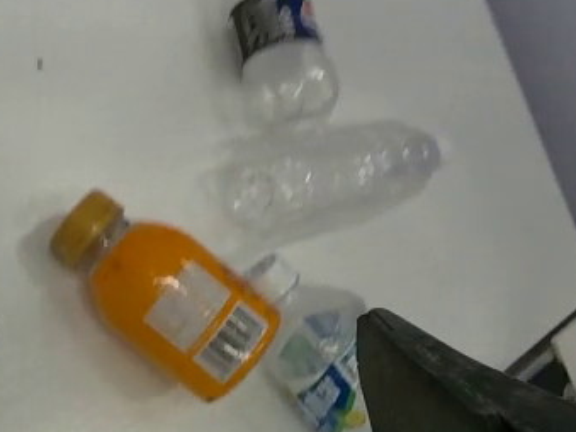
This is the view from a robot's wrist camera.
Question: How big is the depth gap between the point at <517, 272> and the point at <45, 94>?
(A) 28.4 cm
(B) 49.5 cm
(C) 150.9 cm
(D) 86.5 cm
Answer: (A) 28.4 cm

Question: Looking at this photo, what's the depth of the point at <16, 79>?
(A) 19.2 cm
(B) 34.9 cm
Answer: (B) 34.9 cm

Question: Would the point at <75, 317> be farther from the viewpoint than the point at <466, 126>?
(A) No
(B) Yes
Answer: (A) No

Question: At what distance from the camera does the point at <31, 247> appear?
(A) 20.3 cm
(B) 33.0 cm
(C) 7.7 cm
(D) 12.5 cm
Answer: (B) 33.0 cm

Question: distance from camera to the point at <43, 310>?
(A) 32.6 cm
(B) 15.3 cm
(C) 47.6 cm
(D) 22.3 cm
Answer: (A) 32.6 cm

